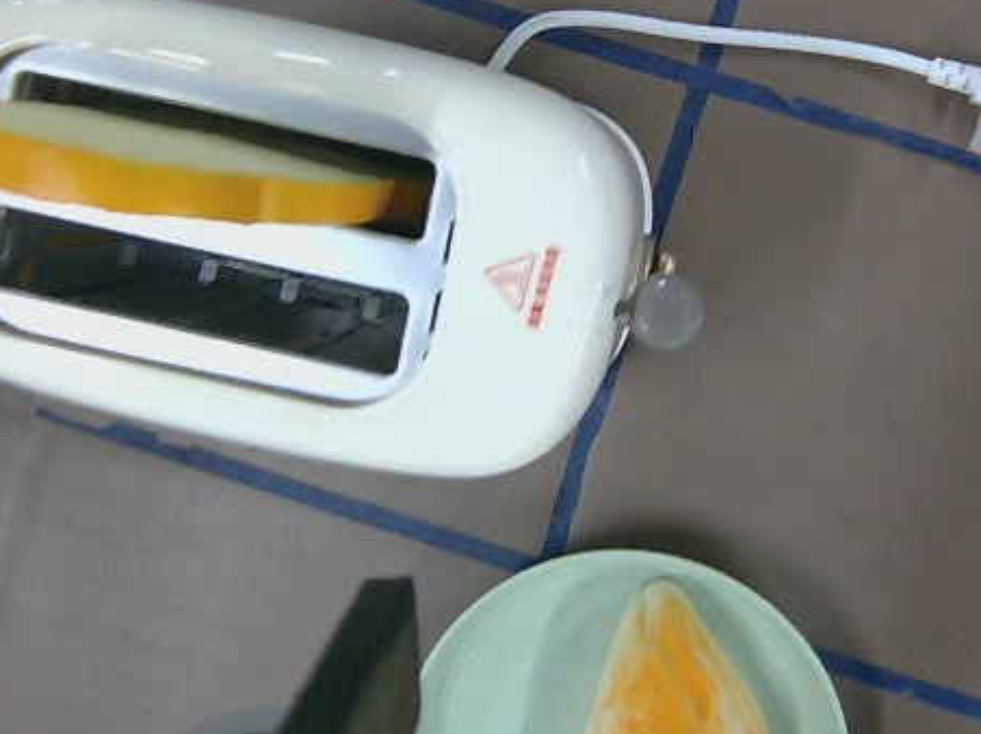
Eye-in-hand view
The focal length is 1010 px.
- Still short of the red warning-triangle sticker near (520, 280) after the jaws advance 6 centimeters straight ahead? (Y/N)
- Y.
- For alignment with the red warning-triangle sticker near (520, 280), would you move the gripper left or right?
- Confirmed: left.
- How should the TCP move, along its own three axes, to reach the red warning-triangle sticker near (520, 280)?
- Shift 4.7 centimeters left, 2.8 centimeters up and 13.7 centimeters forward.
